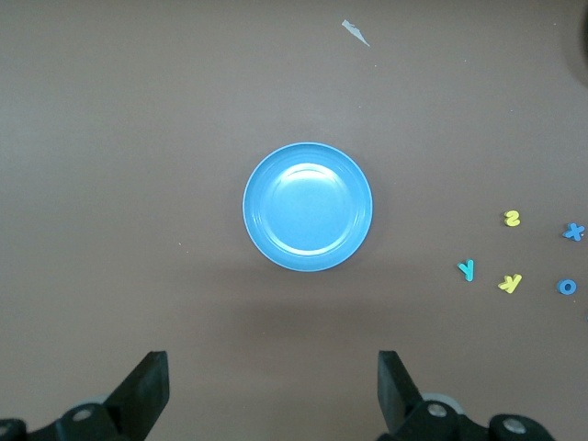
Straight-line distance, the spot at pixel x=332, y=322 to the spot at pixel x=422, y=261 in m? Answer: 0.176
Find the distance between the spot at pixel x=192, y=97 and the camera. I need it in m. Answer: 0.557
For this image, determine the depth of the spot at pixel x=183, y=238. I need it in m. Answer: 0.579
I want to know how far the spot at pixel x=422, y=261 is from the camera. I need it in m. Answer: 0.570
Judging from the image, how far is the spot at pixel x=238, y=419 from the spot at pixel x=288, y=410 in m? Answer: 0.089
